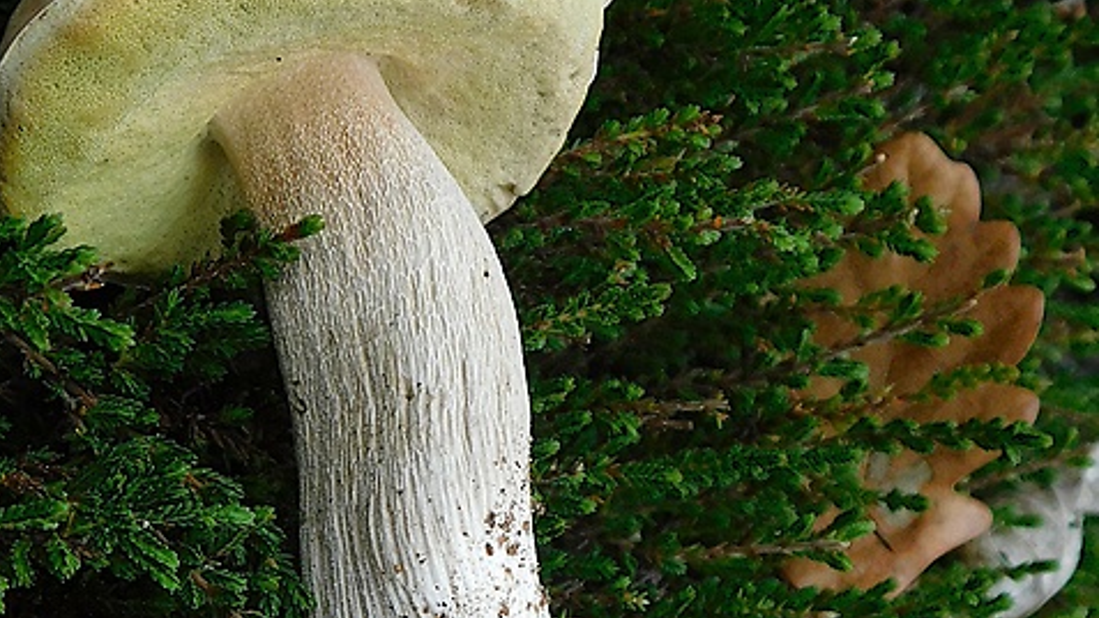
<question>How far does the mushroom at [408, 446] lie from the point of view of this shot?</question>
<answer>around 26.5cm</answer>
<question>does the dry brown leaf at [922, 365] sit further than 60cm away from the lens</question>
<answer>no</answer>
<question>Estimate depth: the surface at [339, 573].</question>
<answer>around 26.9cm</answer>
<question>how far is the dry brown leaf at [922, 365] from the mushroom at [408, 446] in real life</question>
<answer>around 11.2cm</answer>
<question>Camera distance of the surface at [376, 554]?</question>
<answer>around 26.6cm</answer>
<question>Tell me how far into the scene the surface at [203, 335] sits, measured from the camera.</question>
<answer>around 28.1cm</answer>
<question>Work out how far the surface at [570, 314] is from the camera's viewpoint.</question>
<answer>around 30.1cm</answer>
